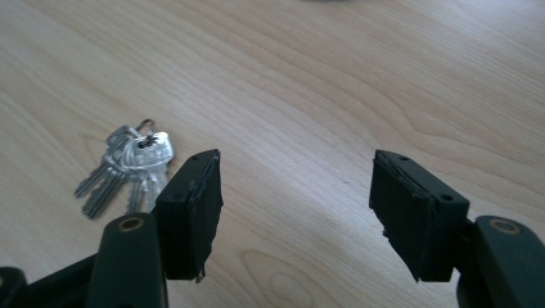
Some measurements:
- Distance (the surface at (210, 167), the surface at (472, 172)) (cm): 15.6
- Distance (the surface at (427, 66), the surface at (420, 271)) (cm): 16.2
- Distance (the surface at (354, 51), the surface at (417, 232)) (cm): 15.4
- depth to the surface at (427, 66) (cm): 18.8
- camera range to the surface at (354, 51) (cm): 19.4
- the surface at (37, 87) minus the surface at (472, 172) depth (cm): 3.5
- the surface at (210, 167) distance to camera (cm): 8.6
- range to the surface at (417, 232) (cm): 7.2
